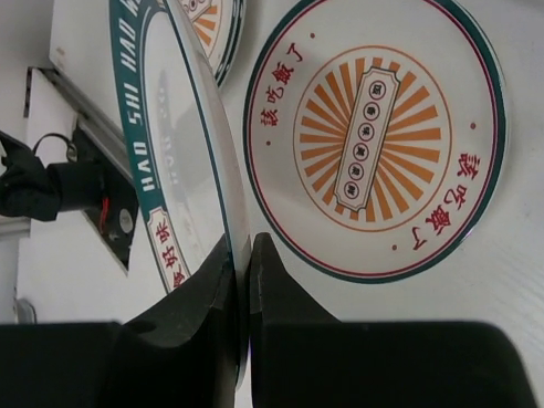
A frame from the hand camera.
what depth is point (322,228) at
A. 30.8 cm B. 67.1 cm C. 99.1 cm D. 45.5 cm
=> A
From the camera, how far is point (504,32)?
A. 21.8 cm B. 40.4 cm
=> A
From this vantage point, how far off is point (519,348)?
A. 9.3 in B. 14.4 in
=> A
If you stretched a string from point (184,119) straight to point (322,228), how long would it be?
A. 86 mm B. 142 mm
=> B
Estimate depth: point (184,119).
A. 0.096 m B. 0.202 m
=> B
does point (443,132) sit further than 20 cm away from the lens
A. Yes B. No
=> A
